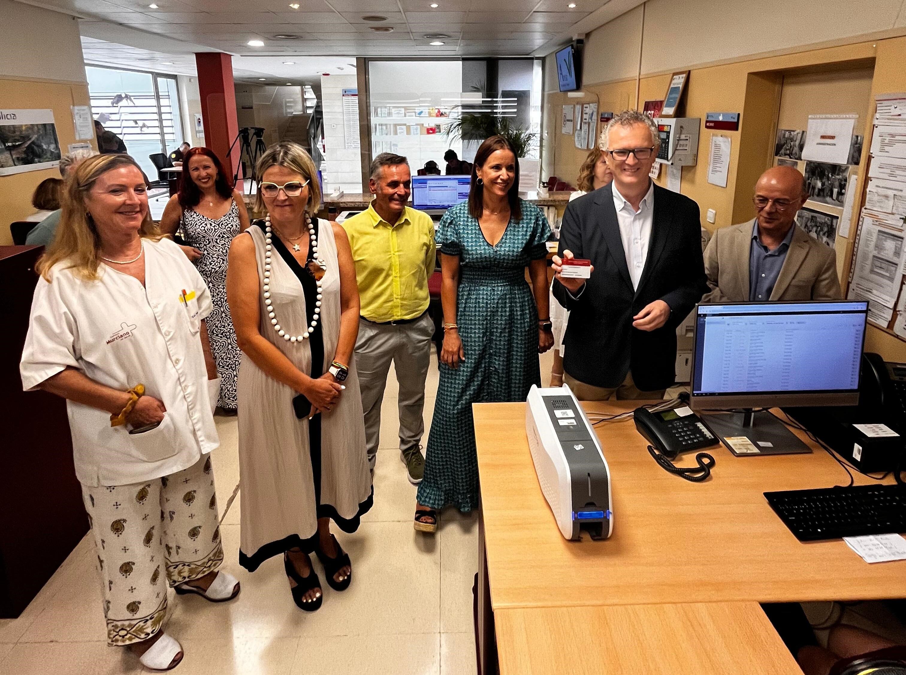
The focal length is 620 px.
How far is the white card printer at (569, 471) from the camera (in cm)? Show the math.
Edges: (547, 387), (594, 539)
Real size across the line of sight ≈ 38.5 cm
Size in the image = √((594 − 547)² + (539 − 387)²) = 159 px
Distance = focal length × real size / size in the image = 620 × 38.5 / 159 = 150.1 cm
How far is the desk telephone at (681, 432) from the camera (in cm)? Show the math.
Edges: (633, 411), (719, 441)
Real size across the line of sight ≈ 28.0 cm
Size in the image = √((719 − 633)² + (441 − 411)²) = 91 px
Distance = focal length × real size / size in the image = 620 × 28.0 / 91 = 190.8 cm
